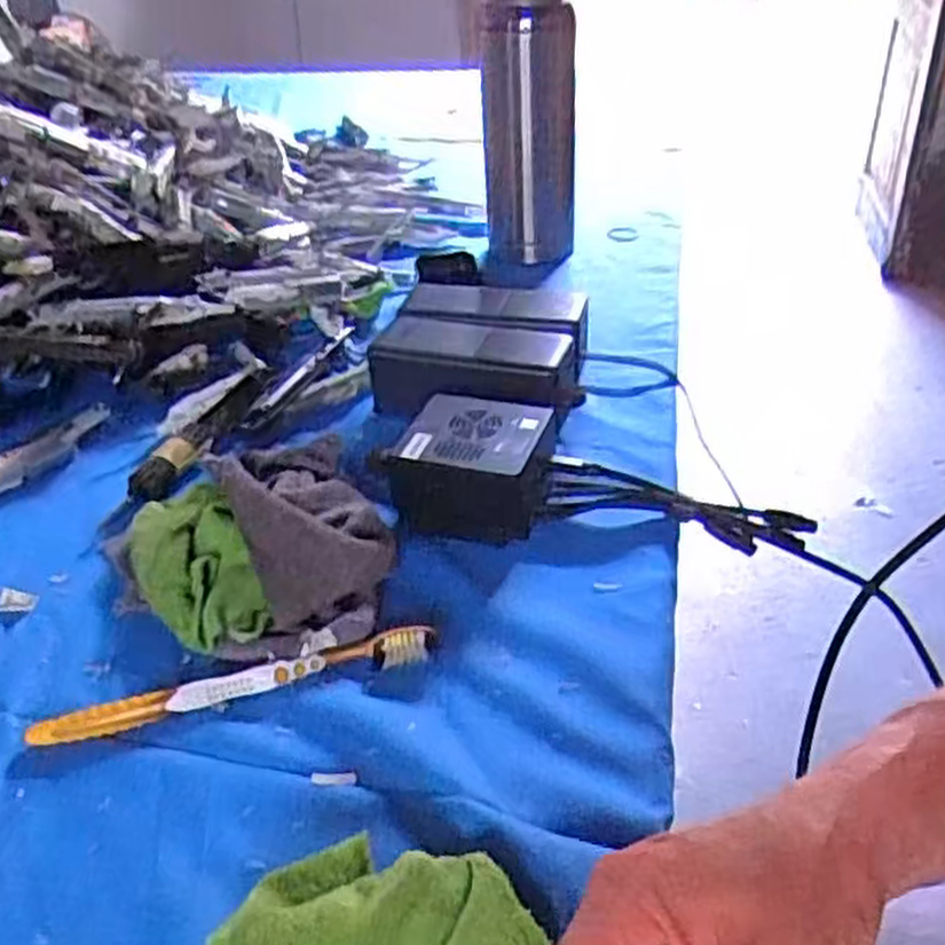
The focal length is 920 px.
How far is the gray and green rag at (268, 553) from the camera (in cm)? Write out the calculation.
Edge pixels: (107, 552), (396, 552)
Physical span across the view ≈ 15.5 cm
Span in the image = 396 − 107 = 289 px
Distance = focal length × physical span ÷ span in the image = 920 × 15.5 ÷ 289 = 49.3 cm
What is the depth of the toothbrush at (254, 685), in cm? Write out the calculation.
Edge pixels: (23, 739), (433, 638)
Physical span across the view ≈ 19.5 cm
Span in the image = √((433 − 23)² + (739 − 638)²) = 422 px
Distance = focal length × physical span ÷ span in the image = 920 × 19.5 ÷ 422 = 42.5 cm
